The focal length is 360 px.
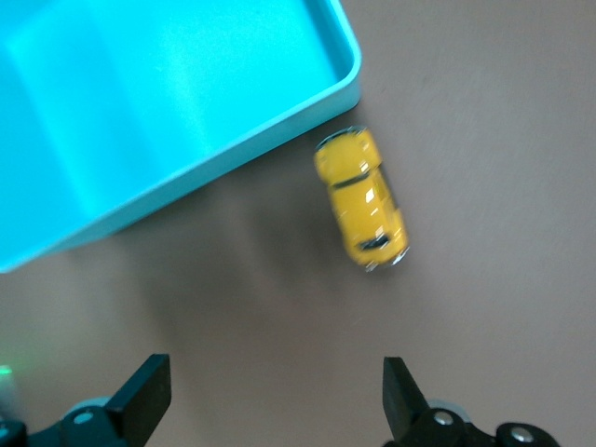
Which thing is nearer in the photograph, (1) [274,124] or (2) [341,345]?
(1) [274,124]

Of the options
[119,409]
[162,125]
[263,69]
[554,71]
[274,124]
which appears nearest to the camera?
[119,409]

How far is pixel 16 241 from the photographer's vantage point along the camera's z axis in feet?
1.011

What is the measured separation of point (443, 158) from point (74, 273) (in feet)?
1.220

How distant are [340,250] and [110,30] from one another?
0.282 meters

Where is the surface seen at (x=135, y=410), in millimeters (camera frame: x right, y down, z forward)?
(-55, 61, 120)

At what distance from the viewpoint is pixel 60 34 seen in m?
0.334

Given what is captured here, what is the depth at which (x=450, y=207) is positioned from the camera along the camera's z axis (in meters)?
0.270

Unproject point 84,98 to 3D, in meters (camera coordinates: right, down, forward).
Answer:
(-0.204, -0.122, 0.337)

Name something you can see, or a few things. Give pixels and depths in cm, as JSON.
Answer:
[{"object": "yellow beetle car", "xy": [361, 198], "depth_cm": 25.1}]

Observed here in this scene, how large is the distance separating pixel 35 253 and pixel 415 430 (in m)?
0.246

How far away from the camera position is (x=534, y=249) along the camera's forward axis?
26.0 centimetres

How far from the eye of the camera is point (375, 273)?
0.292 metres

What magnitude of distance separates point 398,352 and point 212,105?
0.260 metres

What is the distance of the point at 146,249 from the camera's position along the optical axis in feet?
1.136

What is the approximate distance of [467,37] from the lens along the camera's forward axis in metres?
0.250

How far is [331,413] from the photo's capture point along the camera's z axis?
1.057 ft

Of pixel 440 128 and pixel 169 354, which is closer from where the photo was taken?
pixel 440 128
